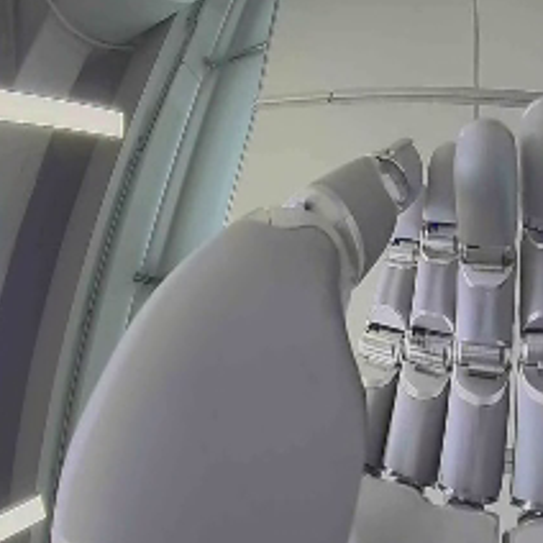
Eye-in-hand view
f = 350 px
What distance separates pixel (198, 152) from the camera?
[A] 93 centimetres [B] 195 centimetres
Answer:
[B]
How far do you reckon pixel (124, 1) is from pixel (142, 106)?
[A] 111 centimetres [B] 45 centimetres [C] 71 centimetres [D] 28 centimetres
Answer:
[B]
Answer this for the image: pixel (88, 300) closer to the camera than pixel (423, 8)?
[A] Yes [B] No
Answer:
[B]
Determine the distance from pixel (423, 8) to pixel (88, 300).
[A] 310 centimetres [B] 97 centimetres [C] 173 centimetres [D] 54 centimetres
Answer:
[C]
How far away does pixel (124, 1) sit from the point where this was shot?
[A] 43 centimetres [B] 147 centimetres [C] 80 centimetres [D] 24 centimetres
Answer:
[B]
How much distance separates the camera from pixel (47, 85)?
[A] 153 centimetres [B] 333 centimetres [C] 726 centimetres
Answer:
[A]
